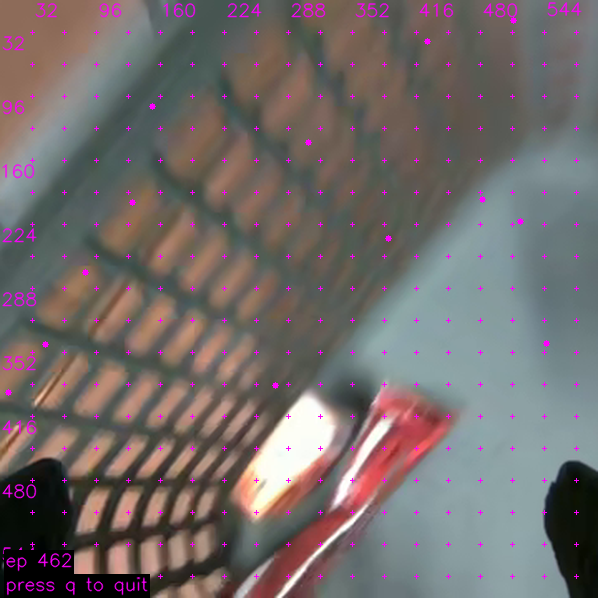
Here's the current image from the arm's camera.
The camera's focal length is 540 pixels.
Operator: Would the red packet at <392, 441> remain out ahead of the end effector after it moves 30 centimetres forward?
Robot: No.
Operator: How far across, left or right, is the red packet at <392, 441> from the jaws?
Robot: Right: 5.3 centimetres.
